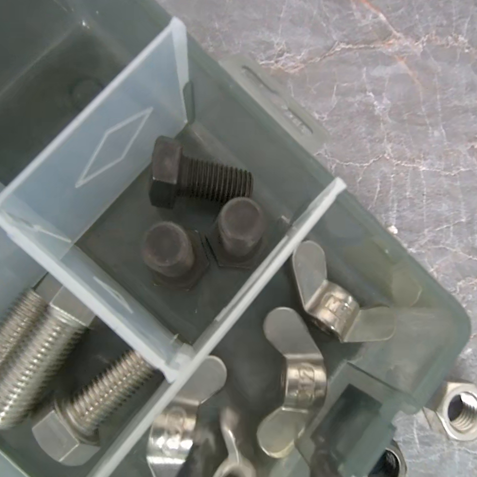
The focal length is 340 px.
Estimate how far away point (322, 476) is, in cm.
7.9
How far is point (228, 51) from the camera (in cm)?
16.0
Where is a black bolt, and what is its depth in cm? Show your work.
Location: (187, 177)
Edge pixels: (151, 171), (252, 178)
Size in pixels = √((252 − 151)² + (178 − 171)²) = 101 px
True size ≈ 3.9 cm
Depth = focal length × true size ÷ size in pixels = 340 × 3.9 ÷ 101 = 13.1 cm
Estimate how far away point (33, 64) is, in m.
0.14
